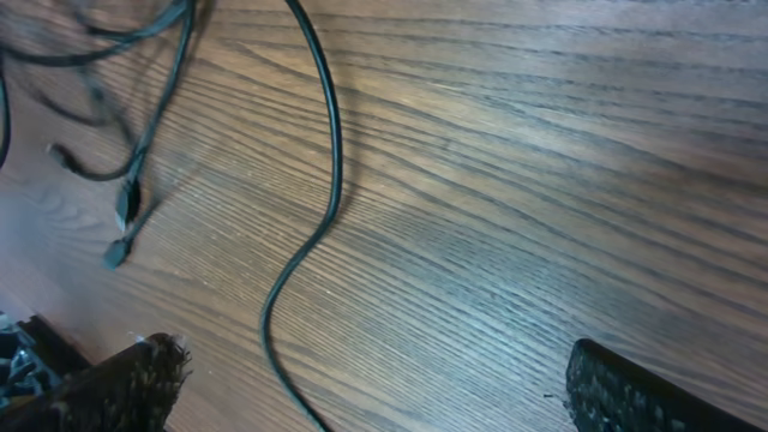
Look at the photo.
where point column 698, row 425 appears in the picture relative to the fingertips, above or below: below
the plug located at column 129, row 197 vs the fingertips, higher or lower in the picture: higher
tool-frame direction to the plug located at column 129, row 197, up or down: down
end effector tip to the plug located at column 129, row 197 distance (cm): 27.2
